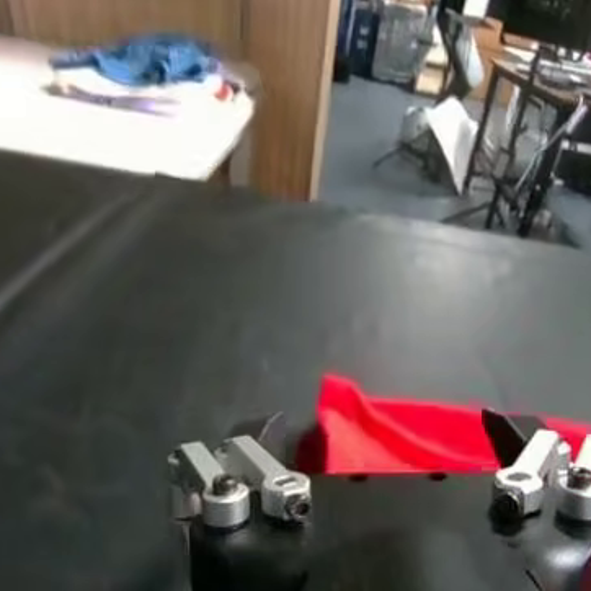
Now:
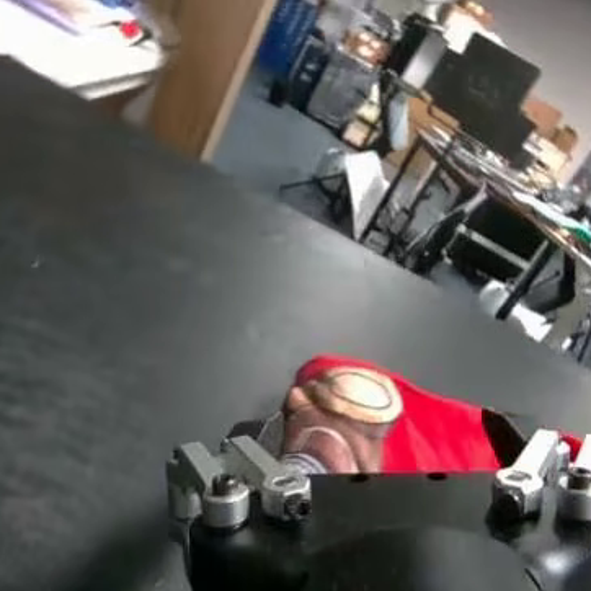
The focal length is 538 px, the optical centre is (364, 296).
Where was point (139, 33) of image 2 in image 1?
[230, 92]
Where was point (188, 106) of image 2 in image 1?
[285, 137]
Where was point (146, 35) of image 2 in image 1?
[235, 90]
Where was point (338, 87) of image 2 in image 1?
[397, 41]
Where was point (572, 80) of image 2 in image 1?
out of view
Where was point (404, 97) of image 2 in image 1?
[468, 31]
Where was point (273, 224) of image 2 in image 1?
[413, 245]
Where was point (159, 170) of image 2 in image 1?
[304, 231]
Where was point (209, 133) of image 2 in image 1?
[312, 156]
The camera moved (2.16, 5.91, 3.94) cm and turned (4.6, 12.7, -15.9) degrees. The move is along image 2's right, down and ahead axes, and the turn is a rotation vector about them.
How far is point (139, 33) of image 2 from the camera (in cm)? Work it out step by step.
Same point in image 1: (230, 92)
Lens distortion: small
With the camera's turn undone = (230, 92) rotated by (-4.6, -12.7, 15.9) degrees = (162, 81)
Parallax in y = 81 − 33 = 48 px
Pixels from centre = 81 − 296 = -215 px
Depth = (focal length × move down − pixels from centre × move ahead) ÷ parallax = (538 × 5.91 − (-215) × 3.94) ÷ 48 = (3179.58 − (-847.1)) ÷ 48 = 4026.68 ÷ 48 = 83.9 cm
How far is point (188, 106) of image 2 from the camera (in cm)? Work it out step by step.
Same point in image 1: (285, 137)
Lens distortion: small
With the camera's turn undone = (285, 137) rotated by (-4.6, -12.7, 15.9) degrees = (205, 143)
Parallax in y = 143 − 106 = 37 px
Pixels from centre = 143 − 296 = -153 px
Depth = (focal length × move down − pixels from centre × move ahead) ÷ parallax = (538 × 5.91 − (-153) × 3.94) ÷ 37 = (3179.58 − (-602.82)) ÷ 37 = 3782.4 ÷ 37 = 102.2 cm
